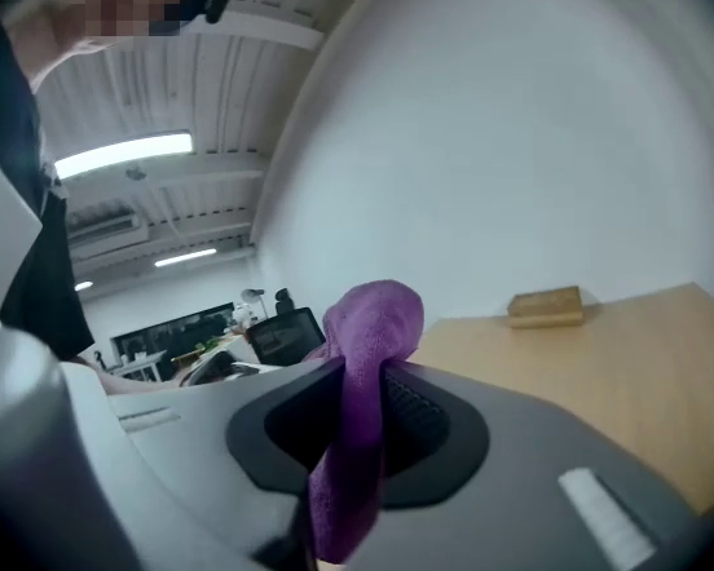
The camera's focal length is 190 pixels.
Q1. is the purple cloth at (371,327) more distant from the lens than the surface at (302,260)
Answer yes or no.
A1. no

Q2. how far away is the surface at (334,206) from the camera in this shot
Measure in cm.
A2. It's about 129 centimetres away.

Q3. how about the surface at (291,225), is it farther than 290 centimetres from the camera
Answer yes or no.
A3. no

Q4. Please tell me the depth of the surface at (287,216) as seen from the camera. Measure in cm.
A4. Looks like 198 centimetres.

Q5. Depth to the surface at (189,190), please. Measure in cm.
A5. Somewhere near 218 centimetres.

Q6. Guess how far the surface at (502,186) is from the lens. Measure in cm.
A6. The surface at (502,186) sits about 51 centimetres away.

